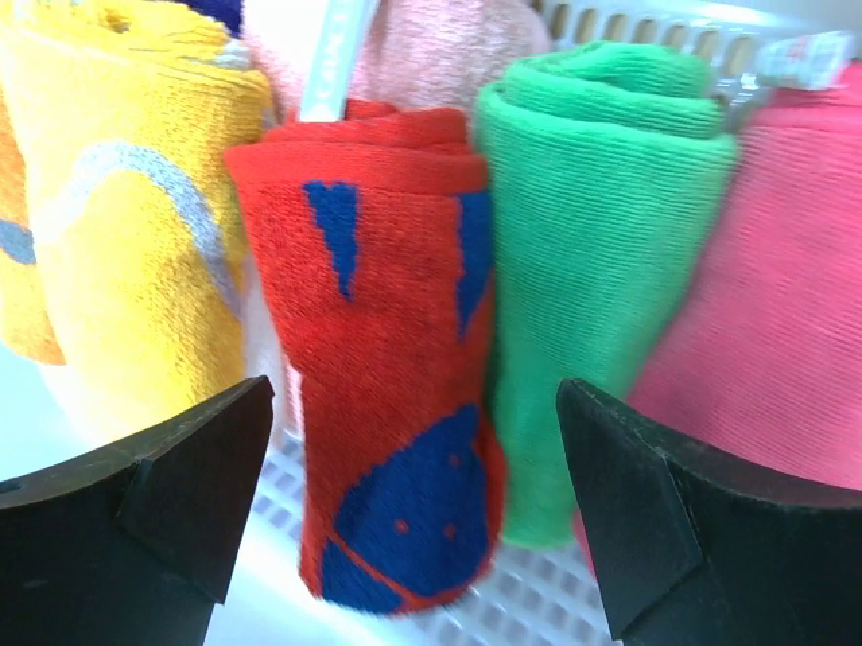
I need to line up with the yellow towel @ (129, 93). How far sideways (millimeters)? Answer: left: 64
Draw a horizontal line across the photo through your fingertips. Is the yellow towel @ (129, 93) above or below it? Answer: above
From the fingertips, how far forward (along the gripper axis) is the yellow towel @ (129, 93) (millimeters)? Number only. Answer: 36
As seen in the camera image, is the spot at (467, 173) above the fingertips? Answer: yes
